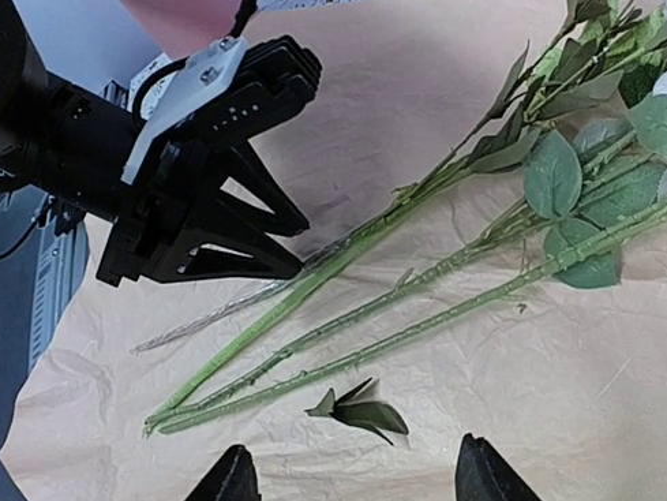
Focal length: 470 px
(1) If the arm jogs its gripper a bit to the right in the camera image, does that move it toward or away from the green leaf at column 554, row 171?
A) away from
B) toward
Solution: B
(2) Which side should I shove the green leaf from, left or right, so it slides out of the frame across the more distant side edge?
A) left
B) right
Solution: B
